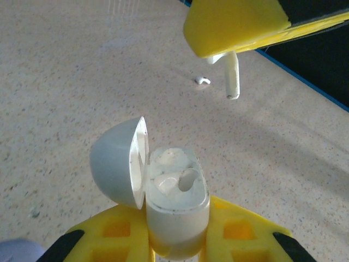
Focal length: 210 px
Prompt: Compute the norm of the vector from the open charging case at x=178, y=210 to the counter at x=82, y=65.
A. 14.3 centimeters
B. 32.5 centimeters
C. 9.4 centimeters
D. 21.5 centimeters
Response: B

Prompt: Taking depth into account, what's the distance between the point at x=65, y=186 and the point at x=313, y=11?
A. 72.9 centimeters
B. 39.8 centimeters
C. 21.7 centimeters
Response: C

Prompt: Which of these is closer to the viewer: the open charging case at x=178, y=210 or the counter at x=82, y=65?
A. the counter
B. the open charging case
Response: B

